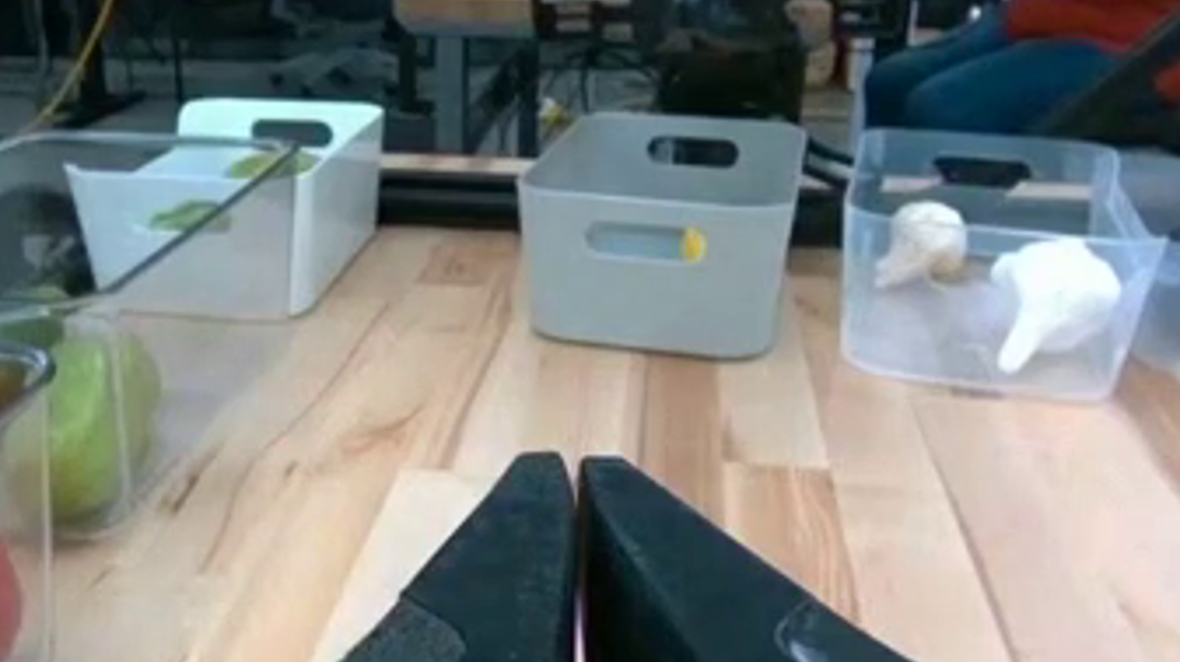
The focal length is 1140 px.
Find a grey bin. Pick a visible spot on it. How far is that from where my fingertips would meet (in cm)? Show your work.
Where the fingertips would meet: pixel (571, 515), depth ~ 11.0 cm
Grey bin: pixel (600, 218), depth ~ 54.2 cm
Ahead = object depth - fingertip depth = 54.2 - 11.0 = 43.2 cm
Right of the fingertips ~ 5.4 cm
Down from the fingertips ~ -6.6 cm
Straight-line distance = sqrt(ahead**2 + right**2 + down**2) = sqrt(43.2**2 + 5.4**2 + (-6.6)**2) = 44.0 cm
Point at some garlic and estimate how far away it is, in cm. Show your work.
Position in the image: (1066, 285)
Edge pixels: (1052, 243), (1061, 351)
Apparent span = sqrt((1061 - 1052)**2 + (351 - 243)**2) = 108 px
True span ~ 5.0 cm
Distance from the camera = focal length * true span / apparent span = 1140 * 5.0 / 108 = 52.8 cm
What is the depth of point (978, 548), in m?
0.415
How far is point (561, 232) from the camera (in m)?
0.556
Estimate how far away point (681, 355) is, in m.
0.571
